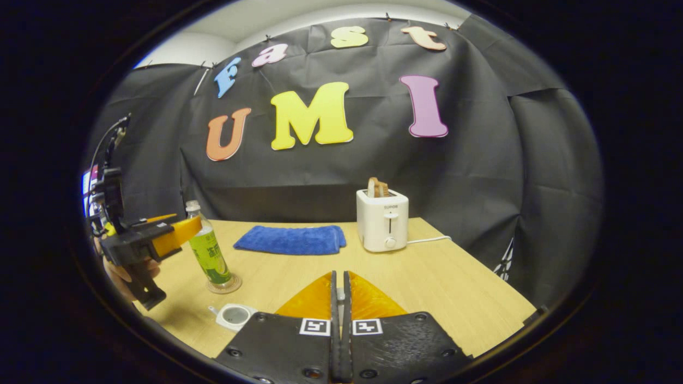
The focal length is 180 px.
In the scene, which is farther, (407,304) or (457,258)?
(457,258)

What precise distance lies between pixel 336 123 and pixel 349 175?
0.779 ft

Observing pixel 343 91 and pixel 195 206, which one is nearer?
pixel 195 206

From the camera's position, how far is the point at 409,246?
0.471 meters

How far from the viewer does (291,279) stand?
351 mm

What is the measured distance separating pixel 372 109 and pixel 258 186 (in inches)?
23.66

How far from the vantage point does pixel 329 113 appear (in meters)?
0.655

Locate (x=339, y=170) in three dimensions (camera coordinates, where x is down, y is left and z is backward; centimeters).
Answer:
(-9.3, 0.5, -68.0)

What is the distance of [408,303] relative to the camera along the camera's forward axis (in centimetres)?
23.9

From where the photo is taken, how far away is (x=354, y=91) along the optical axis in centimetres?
61.7

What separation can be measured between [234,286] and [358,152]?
2.020ft

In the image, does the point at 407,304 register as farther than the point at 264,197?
No

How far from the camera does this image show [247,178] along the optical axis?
758mm

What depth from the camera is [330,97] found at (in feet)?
2.112

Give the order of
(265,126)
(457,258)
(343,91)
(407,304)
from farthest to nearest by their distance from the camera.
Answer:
(265,126) → (343,91) → (457,258) → (407,304)

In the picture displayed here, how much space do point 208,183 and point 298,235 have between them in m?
0.663

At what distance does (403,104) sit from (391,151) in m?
0.211

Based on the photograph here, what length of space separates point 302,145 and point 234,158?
37.3cm

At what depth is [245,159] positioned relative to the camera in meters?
0.754

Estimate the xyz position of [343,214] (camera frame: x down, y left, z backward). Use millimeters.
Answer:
(102, -10, -729)

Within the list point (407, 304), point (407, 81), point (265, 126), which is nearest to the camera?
point (407, 304)

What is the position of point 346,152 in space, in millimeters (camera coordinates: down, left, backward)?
(-171, -21, -664)

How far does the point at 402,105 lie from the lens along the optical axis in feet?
1.850
